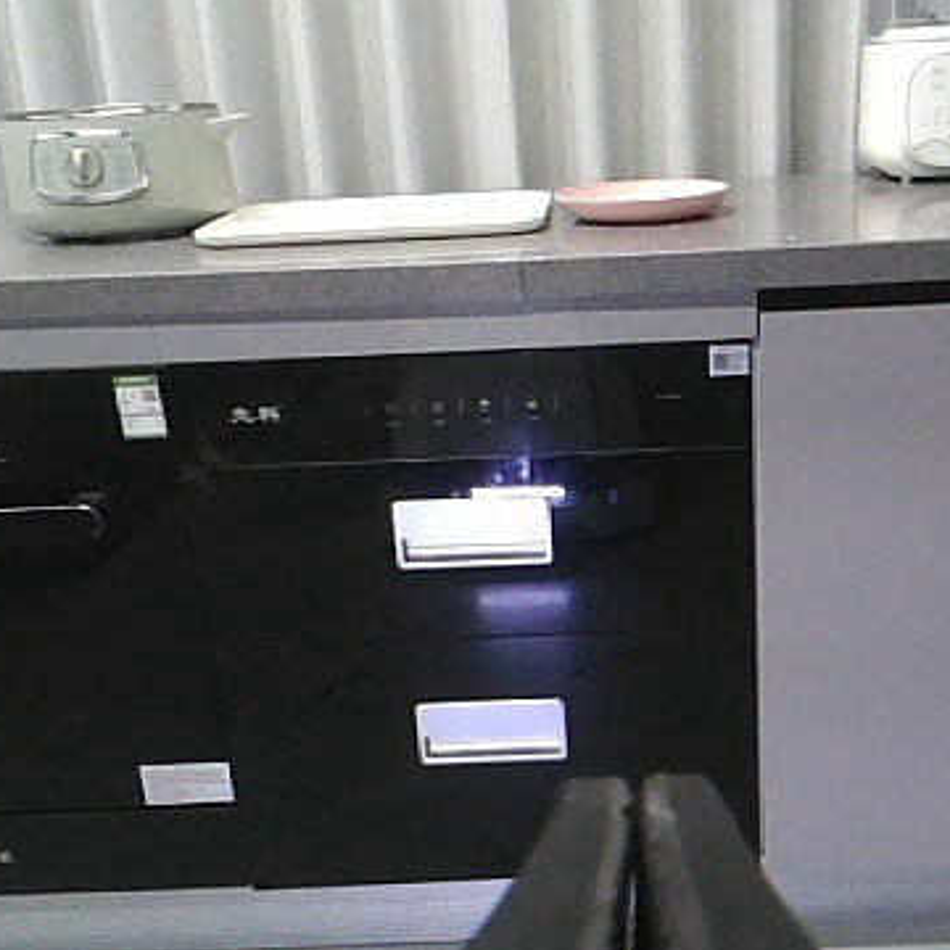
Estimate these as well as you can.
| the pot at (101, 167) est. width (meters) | 0.13 |
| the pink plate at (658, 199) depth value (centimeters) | 138 |
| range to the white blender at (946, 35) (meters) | 1.57 |
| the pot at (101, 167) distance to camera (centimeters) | 139 |
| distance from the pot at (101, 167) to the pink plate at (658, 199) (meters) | 0.59 |
